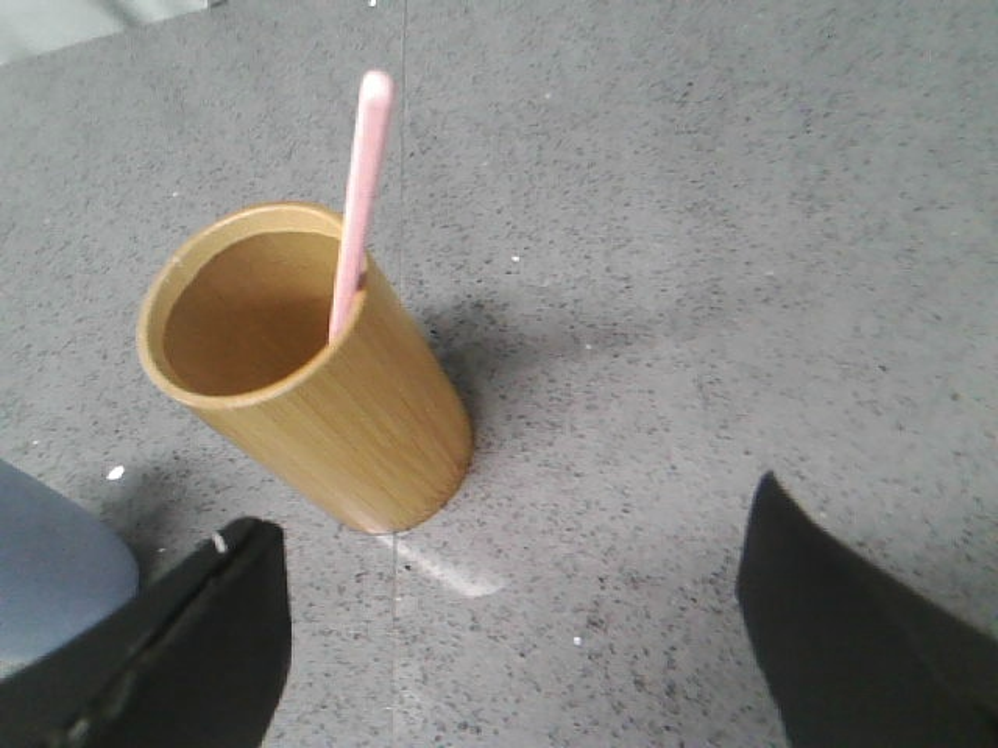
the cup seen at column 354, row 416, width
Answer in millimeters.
76 millimetres
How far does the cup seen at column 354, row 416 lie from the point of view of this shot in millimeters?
260 millimetres
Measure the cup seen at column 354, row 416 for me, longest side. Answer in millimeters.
148 millimetres
